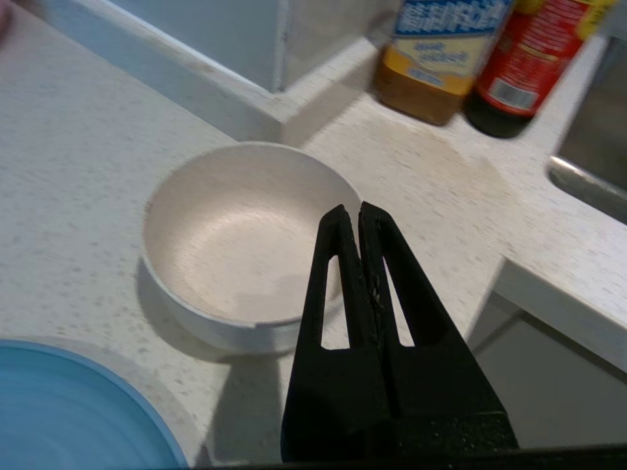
Where along the depth axis is the point at (141, 151), counting from the camera?
Answer:
0.302 meters
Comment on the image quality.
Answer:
Slightly blurry, with soft shadows
So how far away from us is the pale blue plate located at (28, 404) in this picture?
Answer:
0.194 meters
Quick one: depth of the cream bowl located at (244, 241)?
Answer:
0.259 meters
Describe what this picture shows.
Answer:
A black gripper reaches over a speckled pale countertop beside an empty cream bowl, with a blue dish at the lower left and two bottles near the wall at the back.
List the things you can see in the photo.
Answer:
There is a cream bowl, part of a blue dish, two bottles, a speckled countertop, a metal edge that may be a sink, and a black gripper.
